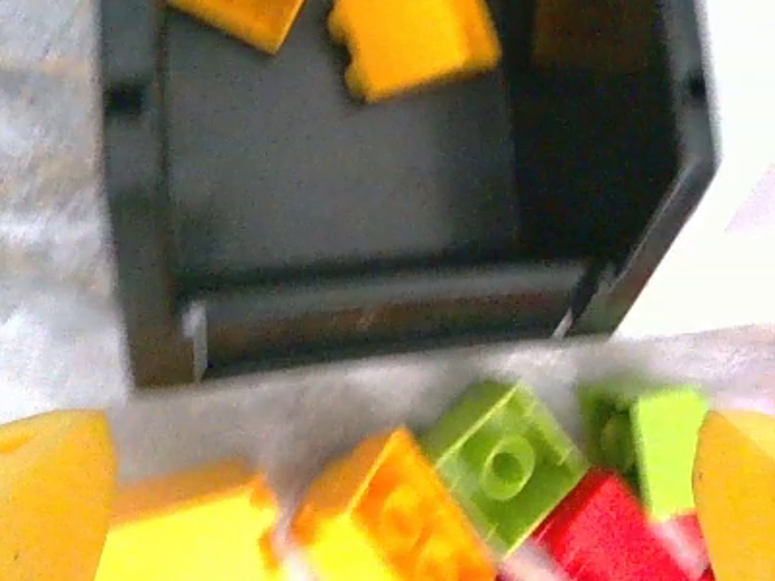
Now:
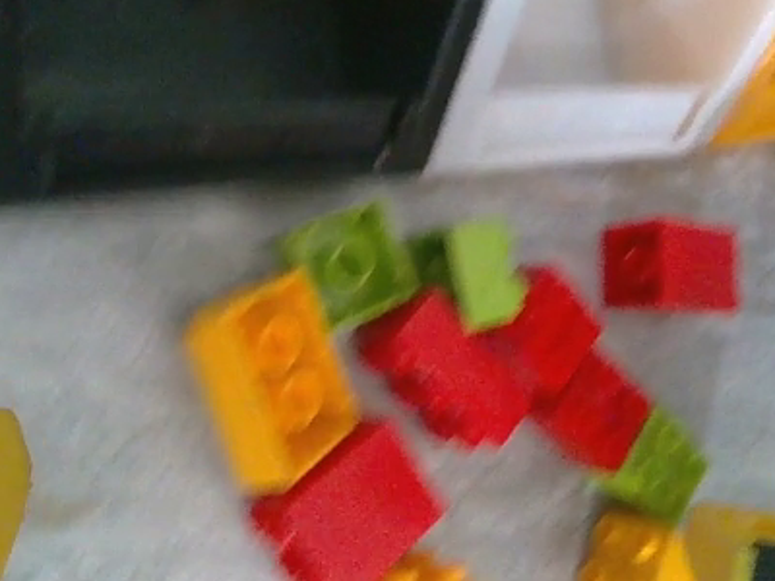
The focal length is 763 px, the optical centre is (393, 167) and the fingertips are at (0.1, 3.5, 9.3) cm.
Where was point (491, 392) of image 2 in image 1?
out of view
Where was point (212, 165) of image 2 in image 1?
[375, 342]
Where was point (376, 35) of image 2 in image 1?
[564, 172]
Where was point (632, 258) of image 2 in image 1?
out of view
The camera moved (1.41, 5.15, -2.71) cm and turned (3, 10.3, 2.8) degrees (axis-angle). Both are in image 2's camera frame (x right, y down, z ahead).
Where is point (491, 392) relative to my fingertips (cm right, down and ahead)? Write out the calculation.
Match in image 1: out of view, so can't triangulate
Depth ≈ 22.5 cm
Right of the camera = (x - centre x) × depth / focal length = (491 - 393) × 22.5 / 763 = 2.9 cm
Down from the camera = (y - centre y) × depth / focal length = (392 - 167) × 22.5 / 763 = 6.6 cm
Offset = (right, down, depth) - fingertips = (2.9, 6.6, 22.5) - (0.1, 3.5, 9.3) = (2.8, 3.1, 13.2) cm
Is that point where the fingertips would close? no
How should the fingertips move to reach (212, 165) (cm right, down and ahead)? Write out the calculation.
Match in image 1: (375, 342)
Lens distortion: small
With the camera's turn undone = (375, 342) rotated by (-3, -10.3, -2.8) degrees = (244, 393)
Disparity in y = 393 - 165 = 228 px
Pixels from centre = 393 - 167 = 226 px
Depth = (focal length × move down - pixels from centre × move ahead) / disparity = (763 × 5.15 - 226 × (-2.71)) / 228 = (3929.45 - (-612.46)) / 228 = 4541.91 / 228 = 19.9 cm
Right of the camera = (x - centre x) × depth / focal length = (212 - 393) × 19.9 / 763 = -4.7 cm
Down from the camera = (y - centre y) × depth / focal length = (165 - 167) × 19.9 / 763 = -0.1 cm
Offset = (right, down, depth) - fingertips = (-4.7, -0.1, 19.9) - (0.1, 3.5, 9.3) = (-4.8, -3.6, 10.6) cm
Is that point where the fingertips would close? no
